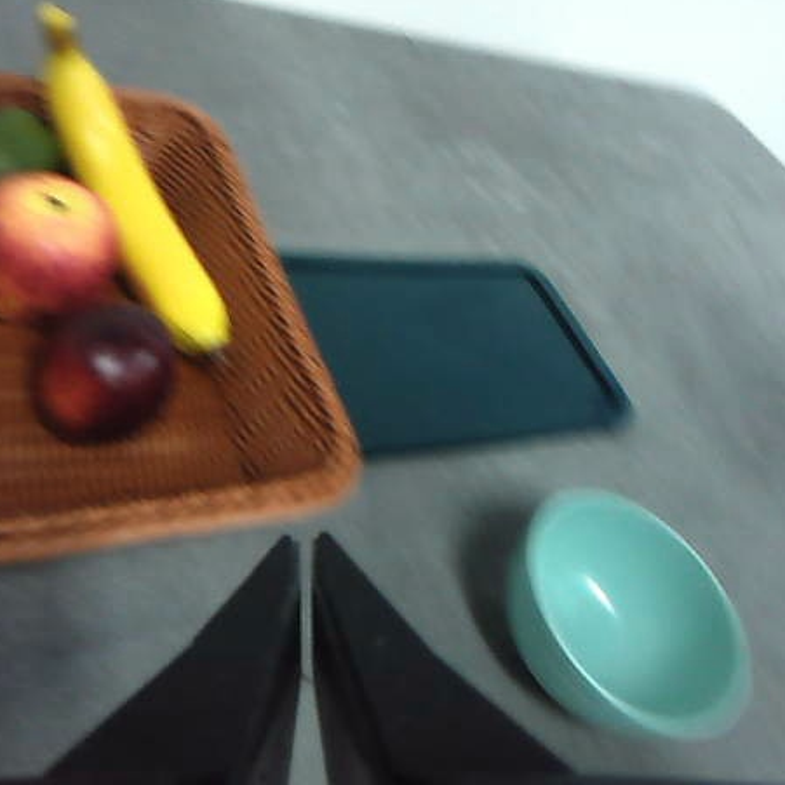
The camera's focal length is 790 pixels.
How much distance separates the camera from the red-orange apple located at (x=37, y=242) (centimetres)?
35.9cm

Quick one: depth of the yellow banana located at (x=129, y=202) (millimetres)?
424mm

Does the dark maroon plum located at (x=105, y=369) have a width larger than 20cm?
no

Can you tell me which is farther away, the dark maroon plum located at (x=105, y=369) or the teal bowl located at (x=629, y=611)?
the teal bowl

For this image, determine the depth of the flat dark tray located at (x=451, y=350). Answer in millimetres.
534mm

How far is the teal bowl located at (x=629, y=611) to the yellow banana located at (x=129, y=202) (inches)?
13.8in

